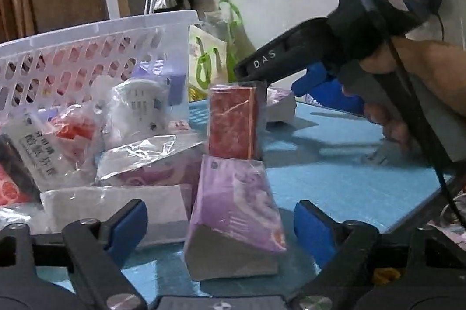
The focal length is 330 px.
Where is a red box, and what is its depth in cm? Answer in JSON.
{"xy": [232, 123], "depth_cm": 24.8}
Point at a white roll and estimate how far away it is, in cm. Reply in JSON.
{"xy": [140, 106], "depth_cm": 22.7}
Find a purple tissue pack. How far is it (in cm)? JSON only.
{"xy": [236, 206], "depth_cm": 13.5}
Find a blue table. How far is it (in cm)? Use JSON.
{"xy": [328, 163], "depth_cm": 23.6}
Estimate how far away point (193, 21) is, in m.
0.32
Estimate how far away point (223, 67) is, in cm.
106.7
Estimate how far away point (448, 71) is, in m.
0.16
